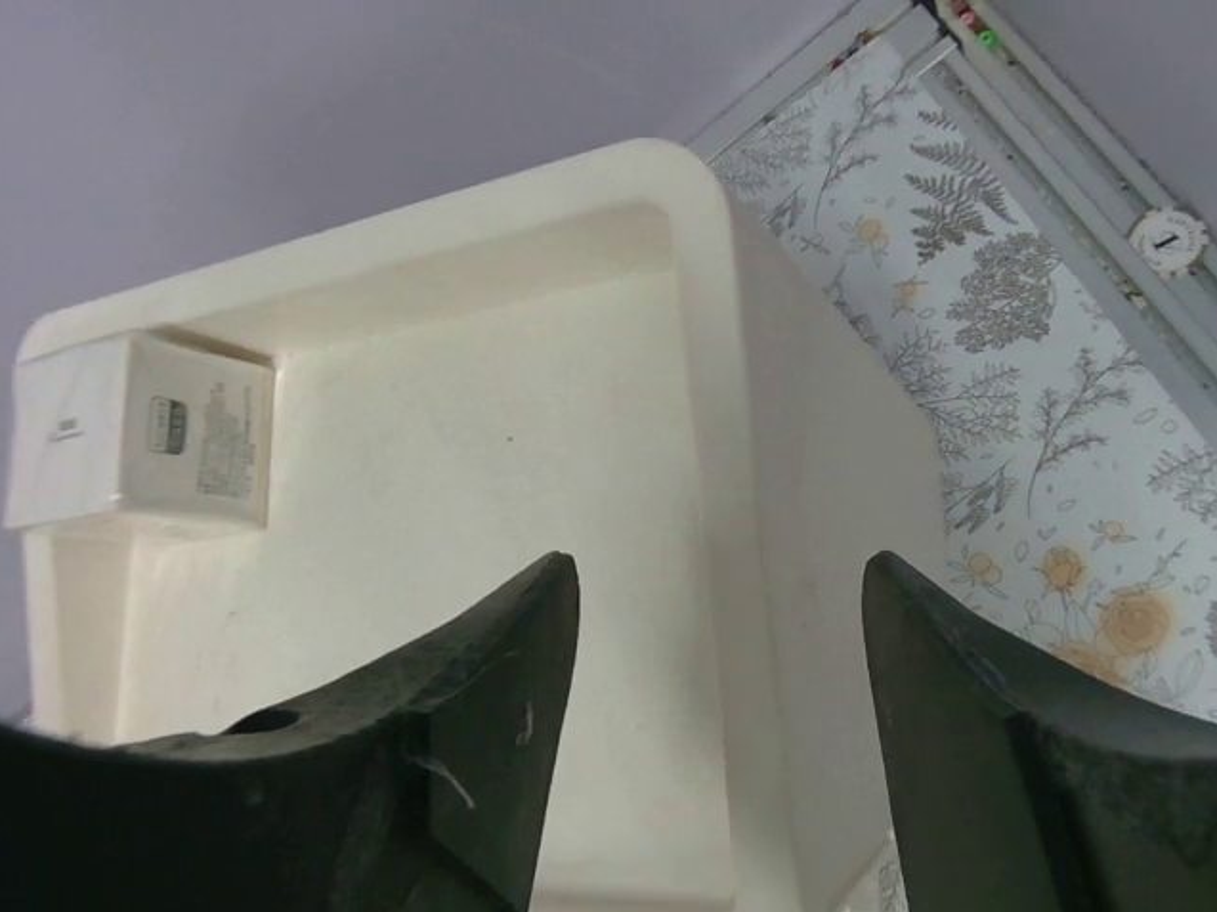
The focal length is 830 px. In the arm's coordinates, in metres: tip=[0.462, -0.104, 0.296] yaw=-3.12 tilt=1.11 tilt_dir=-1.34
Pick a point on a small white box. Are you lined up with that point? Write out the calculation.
Small white box: pixel (140, 429)
Going straight down, the gripper lands at: (786, 579)
Offset right in the image: about -0.190 m
Offset up in the image: about 0.047 m
Image right, in the arm's axes = (cos(yaw), sin(yaw)) = (cos(-3.12), sin(-3.12)) = (-1.000, -0.022)
Image up, in the arm's axes = (-sin(yaw), cos(yaw)) = (0.022, -1.000)
Move = offset right * image right + offset up * image up = -0.190 * (-1.000, -0.022) + 0.047 * (0.022, -1.000) = (0.191, -0.043) m
Target = tip + move = (0.462, -0.104) + (0.191, -0.043) = (0.653, -0.147) m
Distance to move = sqrt(0.191^2 + (-0.043)^2) = 0.196 m
Lined up (within 0.02 m)? 0.196 >= 0.02, so no
